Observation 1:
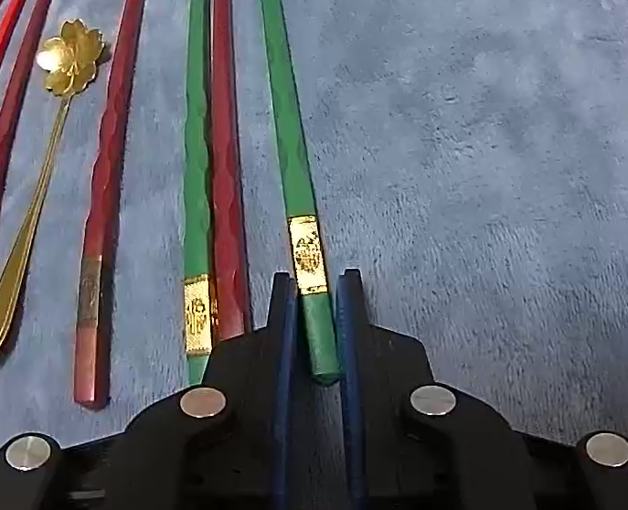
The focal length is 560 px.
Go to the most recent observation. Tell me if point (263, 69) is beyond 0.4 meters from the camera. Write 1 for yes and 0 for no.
0
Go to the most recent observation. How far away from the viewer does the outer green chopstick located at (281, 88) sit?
0.156 meters
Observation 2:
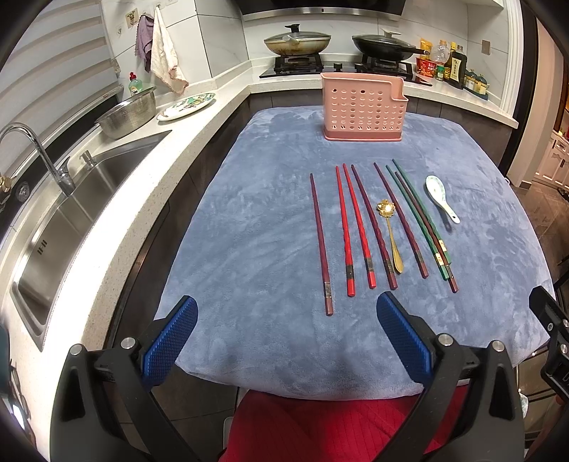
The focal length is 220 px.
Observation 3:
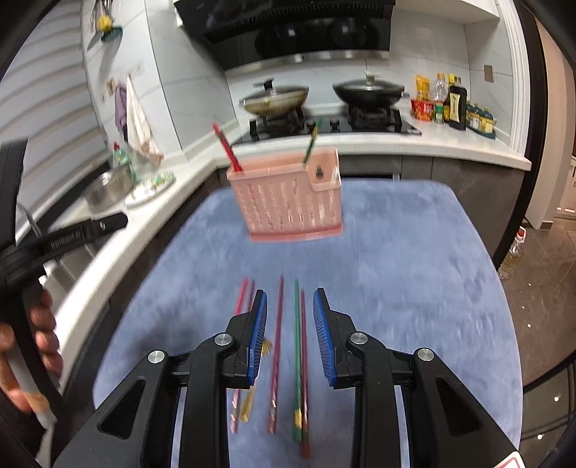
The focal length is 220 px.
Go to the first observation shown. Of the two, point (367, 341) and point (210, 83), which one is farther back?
point (210, 83)
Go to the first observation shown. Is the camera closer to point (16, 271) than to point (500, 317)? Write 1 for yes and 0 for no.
0
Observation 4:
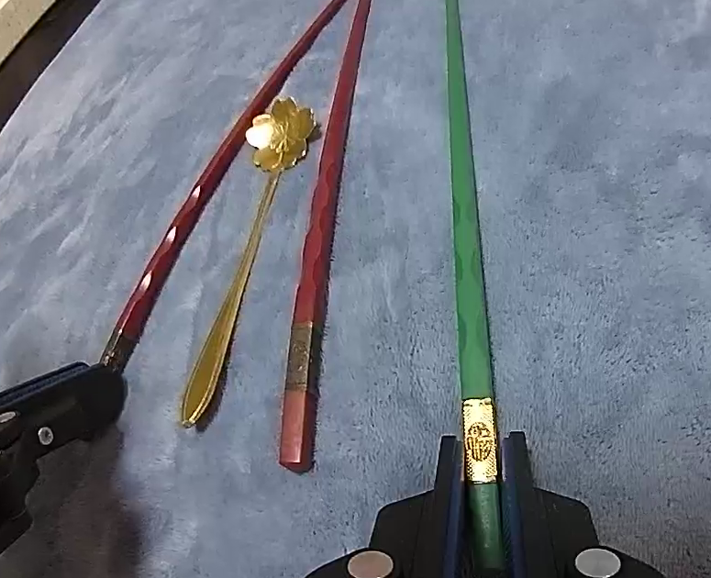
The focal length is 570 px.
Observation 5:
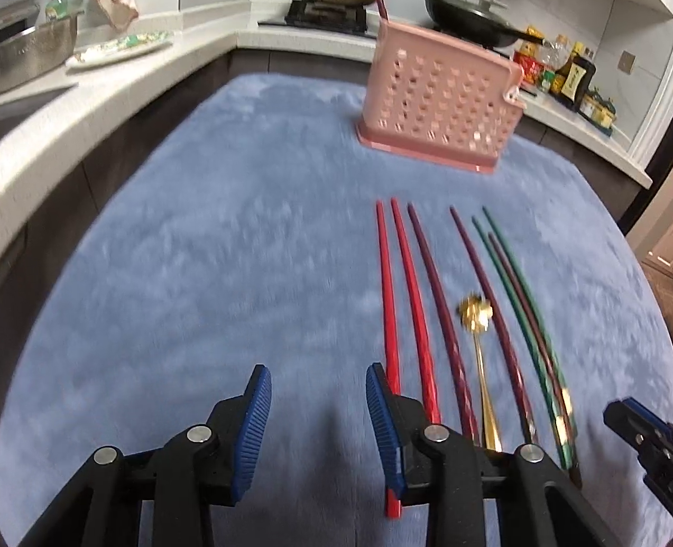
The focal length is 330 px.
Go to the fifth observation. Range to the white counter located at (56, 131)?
0.192 meters
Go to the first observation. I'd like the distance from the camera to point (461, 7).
0.155 meters
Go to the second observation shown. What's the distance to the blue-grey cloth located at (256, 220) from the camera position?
0.325 meters
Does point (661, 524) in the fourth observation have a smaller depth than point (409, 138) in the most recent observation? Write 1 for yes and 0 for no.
1
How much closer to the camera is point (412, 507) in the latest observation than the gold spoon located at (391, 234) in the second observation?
0.145 meters
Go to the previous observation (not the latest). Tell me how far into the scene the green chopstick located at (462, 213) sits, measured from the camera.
0.159 meters
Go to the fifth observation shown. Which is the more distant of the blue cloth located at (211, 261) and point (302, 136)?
point (302, 136)
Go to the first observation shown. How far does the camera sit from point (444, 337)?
0.122 meters
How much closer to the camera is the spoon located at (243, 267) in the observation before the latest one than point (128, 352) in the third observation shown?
0.099 meters
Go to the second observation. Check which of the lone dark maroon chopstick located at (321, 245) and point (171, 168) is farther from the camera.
point (171, 168)
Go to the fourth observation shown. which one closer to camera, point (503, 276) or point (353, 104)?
point (503, 276)
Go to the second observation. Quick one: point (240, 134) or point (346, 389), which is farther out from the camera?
point (240, 134)
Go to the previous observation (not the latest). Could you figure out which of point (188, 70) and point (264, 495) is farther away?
point (188, 70)
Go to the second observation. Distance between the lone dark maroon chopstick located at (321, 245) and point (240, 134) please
0.390 meters
